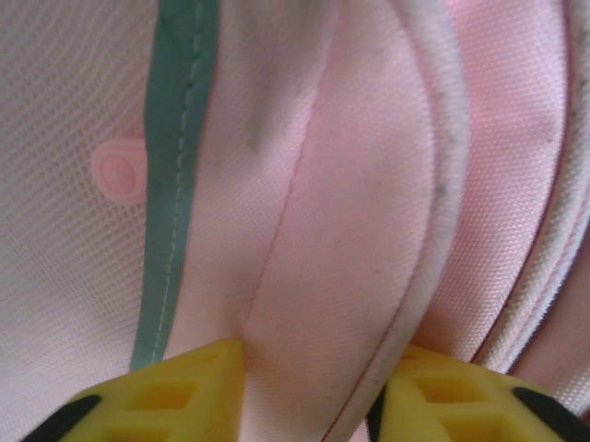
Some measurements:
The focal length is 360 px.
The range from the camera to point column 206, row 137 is 7.6 cm.
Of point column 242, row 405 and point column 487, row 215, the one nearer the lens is point column 487, row 215.
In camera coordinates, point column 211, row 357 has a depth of 7.8 cm.
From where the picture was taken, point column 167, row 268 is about 9.2 cm away.
